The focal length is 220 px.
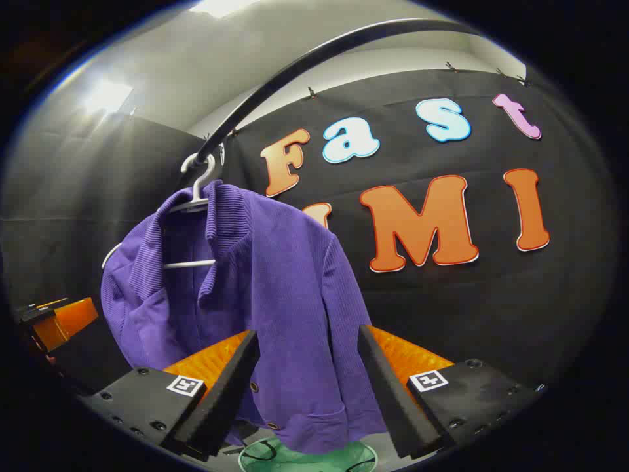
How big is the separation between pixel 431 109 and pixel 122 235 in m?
1.690

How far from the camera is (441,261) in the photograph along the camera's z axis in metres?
0.592

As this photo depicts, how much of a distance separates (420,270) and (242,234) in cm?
59.3

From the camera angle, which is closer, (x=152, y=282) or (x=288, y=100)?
(x=152, y=282)

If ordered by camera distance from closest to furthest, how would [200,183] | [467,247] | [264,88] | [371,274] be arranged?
[264,88]
[200,183]
[467,247]
[371,274]

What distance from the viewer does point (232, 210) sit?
10.01 inches

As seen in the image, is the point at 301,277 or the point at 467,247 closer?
the point at 301,277

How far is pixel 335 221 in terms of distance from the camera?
0.808m

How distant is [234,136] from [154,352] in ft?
4.862

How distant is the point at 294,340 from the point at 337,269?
0.116 meters

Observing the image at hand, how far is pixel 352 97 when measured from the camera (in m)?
0.817

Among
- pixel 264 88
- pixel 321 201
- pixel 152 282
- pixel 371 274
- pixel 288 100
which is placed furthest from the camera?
pixel 288 100

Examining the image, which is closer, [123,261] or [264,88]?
[264,88]

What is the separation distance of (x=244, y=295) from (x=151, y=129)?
4.531 feet

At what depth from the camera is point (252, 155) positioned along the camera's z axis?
43.77 inches

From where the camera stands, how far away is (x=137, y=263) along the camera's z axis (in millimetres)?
224

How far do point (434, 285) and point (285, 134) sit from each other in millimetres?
1047

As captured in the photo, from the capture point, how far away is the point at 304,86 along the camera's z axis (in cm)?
104.5

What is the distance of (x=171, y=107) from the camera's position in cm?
159.5

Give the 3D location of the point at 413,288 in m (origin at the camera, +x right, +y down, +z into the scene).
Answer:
(0.333, 0.195, 0.632)

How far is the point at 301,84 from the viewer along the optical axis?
3.533ft

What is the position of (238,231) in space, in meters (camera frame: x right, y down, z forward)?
(-0.096, -0.006, 0.255)

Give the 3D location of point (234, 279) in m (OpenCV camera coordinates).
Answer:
(-0.098, 0.061, 0.242)
